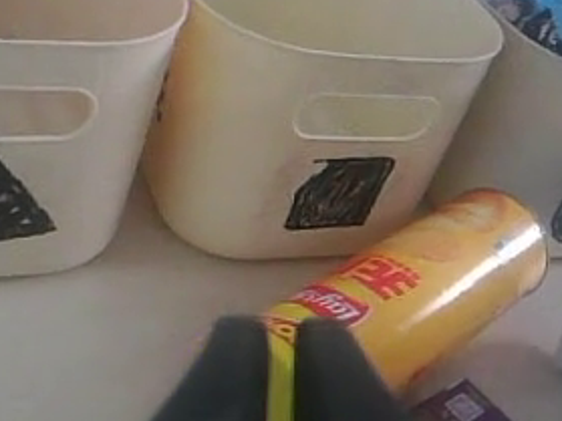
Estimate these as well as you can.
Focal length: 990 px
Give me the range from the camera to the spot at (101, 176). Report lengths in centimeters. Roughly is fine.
Roughly 48 cm from the viewpoint.
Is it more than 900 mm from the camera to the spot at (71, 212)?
no
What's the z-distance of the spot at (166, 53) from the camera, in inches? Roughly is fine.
Approximately 18 in.
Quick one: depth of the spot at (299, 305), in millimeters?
I'd say 449 mm.
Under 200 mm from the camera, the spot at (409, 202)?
no
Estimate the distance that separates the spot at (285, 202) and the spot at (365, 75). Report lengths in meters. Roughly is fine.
It comes to 0.09 m.
